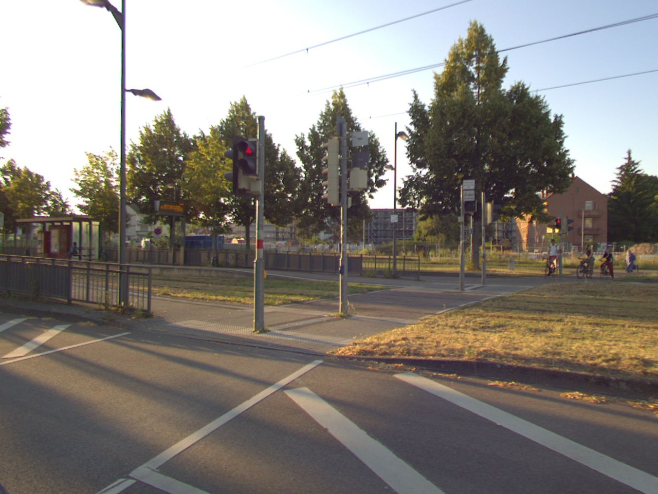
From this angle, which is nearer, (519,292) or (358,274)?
(519,292)

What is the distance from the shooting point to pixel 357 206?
35516 mm

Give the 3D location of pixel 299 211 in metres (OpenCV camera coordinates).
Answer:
(-2.24, -2.75, 38.26)

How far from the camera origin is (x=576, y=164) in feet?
90.9

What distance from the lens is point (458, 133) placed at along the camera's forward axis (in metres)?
27.0

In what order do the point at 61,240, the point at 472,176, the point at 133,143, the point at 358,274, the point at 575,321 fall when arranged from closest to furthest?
the point at 575,321, the point at 358,274, the point at 472,176, the point at 61,240, the point at 133,143

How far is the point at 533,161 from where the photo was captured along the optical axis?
27.0 m

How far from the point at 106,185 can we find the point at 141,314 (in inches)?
939

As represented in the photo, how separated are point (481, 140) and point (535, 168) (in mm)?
4907

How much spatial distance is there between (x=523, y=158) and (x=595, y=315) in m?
19.9

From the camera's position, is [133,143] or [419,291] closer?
[419,291]

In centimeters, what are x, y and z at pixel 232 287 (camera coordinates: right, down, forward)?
(-337, 139, 1763)

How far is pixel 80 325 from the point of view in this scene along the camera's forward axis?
9.29m

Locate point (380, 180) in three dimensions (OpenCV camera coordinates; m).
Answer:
(3.80, -4.73, 35.18)

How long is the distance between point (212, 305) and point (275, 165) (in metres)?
27.9

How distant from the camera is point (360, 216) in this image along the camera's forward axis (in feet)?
117

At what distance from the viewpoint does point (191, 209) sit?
4071 centimetres

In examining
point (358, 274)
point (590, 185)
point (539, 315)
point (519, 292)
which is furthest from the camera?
point (590, 185)

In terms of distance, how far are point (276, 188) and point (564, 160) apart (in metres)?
22.0

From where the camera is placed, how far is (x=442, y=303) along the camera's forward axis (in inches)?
482

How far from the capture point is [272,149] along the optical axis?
39.6 m

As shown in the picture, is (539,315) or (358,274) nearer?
(539,315)

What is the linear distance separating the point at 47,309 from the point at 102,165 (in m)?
23.2
